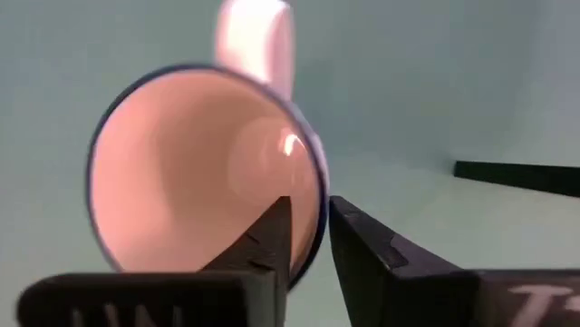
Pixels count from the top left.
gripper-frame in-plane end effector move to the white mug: Left 46 mm, up 19 mm.
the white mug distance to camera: 125 mm.
